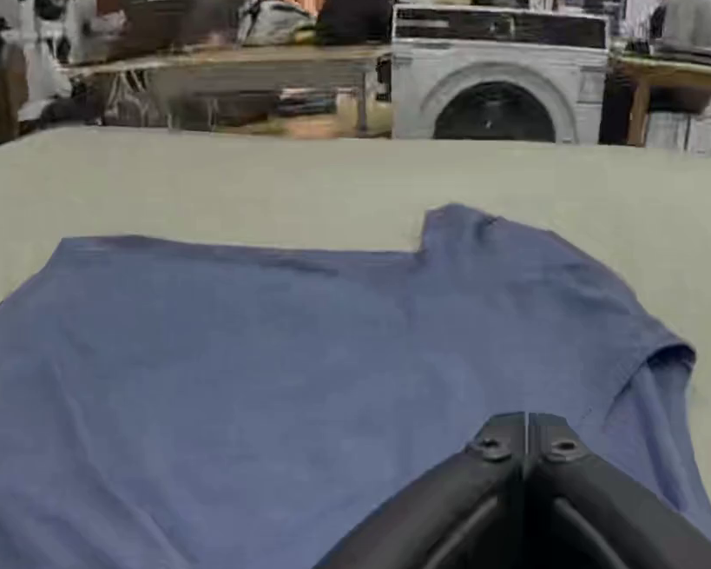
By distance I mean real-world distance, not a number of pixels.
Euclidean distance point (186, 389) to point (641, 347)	35.7 cm
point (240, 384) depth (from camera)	39.0 cm
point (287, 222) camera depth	66.3 cm
